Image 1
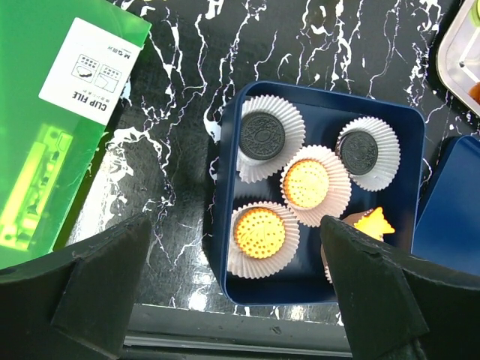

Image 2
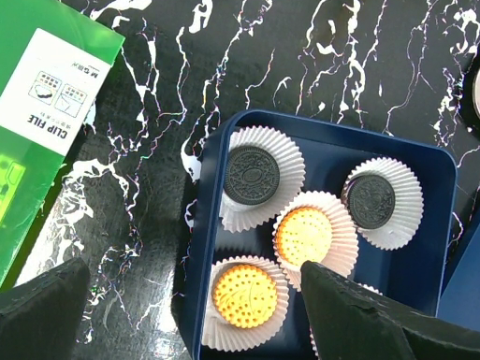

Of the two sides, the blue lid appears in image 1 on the right.
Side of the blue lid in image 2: right.
